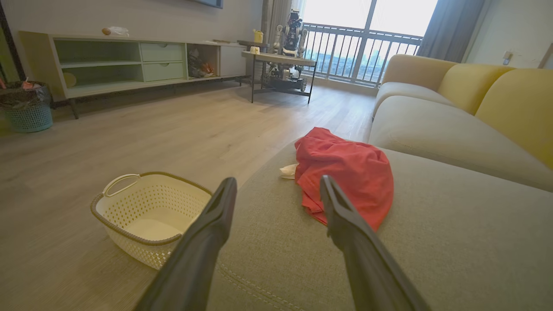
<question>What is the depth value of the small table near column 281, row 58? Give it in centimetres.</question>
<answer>202.6</answer>
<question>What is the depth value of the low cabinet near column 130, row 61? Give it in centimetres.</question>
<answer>158.2</answer>
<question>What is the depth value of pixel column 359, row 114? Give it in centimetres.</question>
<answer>233.6</answer>
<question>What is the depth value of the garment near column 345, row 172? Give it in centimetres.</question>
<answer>29.4</answer>
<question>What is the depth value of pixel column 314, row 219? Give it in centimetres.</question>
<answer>29.2</answer>
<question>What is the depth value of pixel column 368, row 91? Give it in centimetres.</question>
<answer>365.1</answer>
